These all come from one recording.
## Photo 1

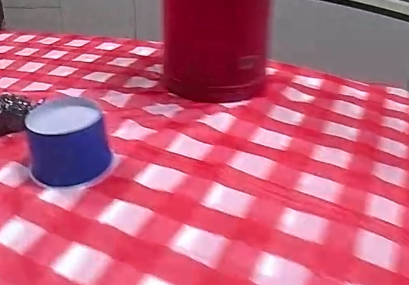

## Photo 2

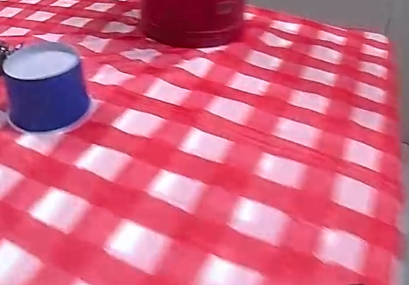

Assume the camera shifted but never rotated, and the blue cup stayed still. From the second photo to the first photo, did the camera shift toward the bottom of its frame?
No.

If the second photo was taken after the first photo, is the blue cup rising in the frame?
Yes.

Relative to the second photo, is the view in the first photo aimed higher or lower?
Higher.

